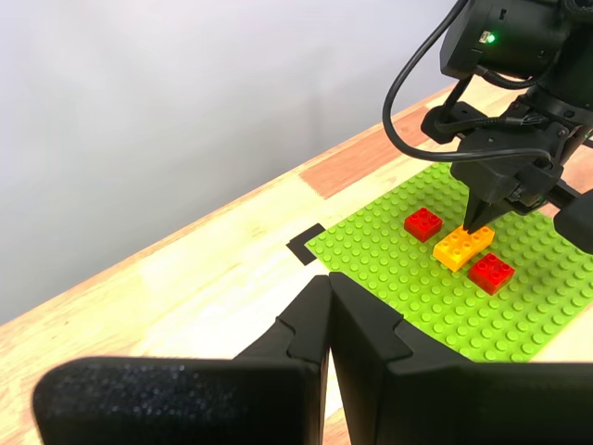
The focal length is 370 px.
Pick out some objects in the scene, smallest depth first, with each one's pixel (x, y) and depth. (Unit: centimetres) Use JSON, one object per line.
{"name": "red lego brick", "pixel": [490, 273], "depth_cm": 38.4}
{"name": "green lego baseplate", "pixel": [552, 283], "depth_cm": 38.8}
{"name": "red lego brick", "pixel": [422, 224], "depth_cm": 44.3}

